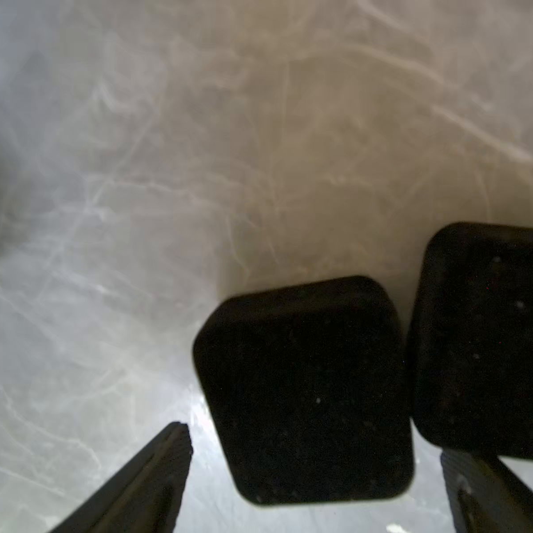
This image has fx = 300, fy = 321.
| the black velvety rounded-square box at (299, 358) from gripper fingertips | 0.04 m |
